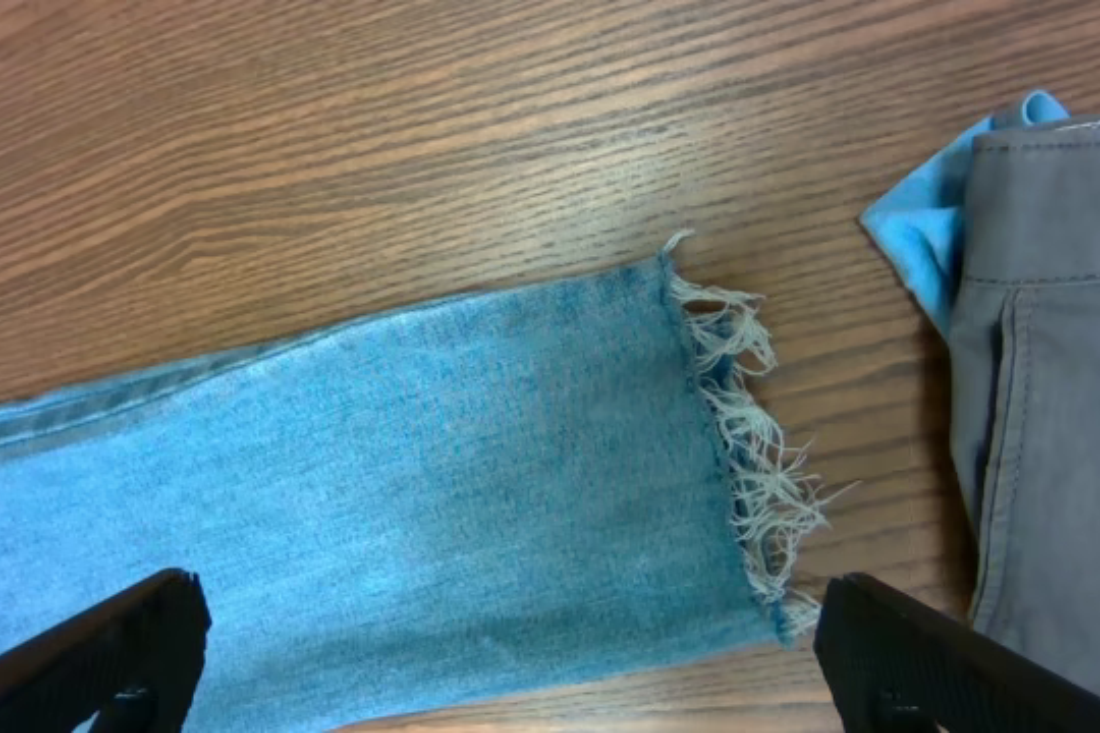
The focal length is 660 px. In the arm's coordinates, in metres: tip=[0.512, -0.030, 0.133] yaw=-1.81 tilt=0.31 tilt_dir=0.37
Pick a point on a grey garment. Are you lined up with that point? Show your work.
Grey garment: at (1058, 339)
Going straight down, the gripper lands at: (584, 397)
Gap right in the picture ~ 0.121 m
Gap up in the picture ~ 0.028 m
Picture right, in the arm's axes = (cos(yaw), sin(yaw)) = (cos(-1.81), sin(-1.81)) = (-0.237, -0.972)
Picture up, in the arm's axes = (-sin(yaw), cos(yaw)) = (0.972, -0.237)
Move = gap right * picture right + gap up * picture up = 0.121 * (-0.237, -0.972) + 0.028 * (0.972, -0.237) = (-0.001, -0.124) m
New position = tip + move = (0.512, -0.030) + (-0.001, -0.124) = (0.511, -0.154) m
Distance to move = sqrt((-0.001)**2 + (-0.124)**2) = 0.124 m
Lined up (within 0.02 m)? 0.124 >= 0.02, so no
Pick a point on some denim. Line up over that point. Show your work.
Denim: at (432, 477)
Going straight down, the gripper lands at: (584, 397)
Gap right in the picture ~ -0.055 m
Gap up in the picture ~ -0.033 m
Picture right, in the arm's axes = (cos(yaw), sin(yaw)) = (cos(-1.81), sin(-1.81)) = (-0.237, -0.972)
Picture up, in the arm's axes = (-sin(yaw), cos(yaw)) = (0.972, -0.237)
Move = gap right * picture right + gap up * picture up = -0.055 * (-0.237, -0.972) + (-0.033) * (0.972, -0.237) = (-0.019, 0.061) m
New position = tip + move = (0.512, -0.030) + (-0.019, 0.061) = (0.493, 0.031) m
Distance to move = sqrt((-0.019)**2 + 0.061**2) = 0.064 m
Already lined up (within 0.02 m)? 0.064 >= 0.02, so no
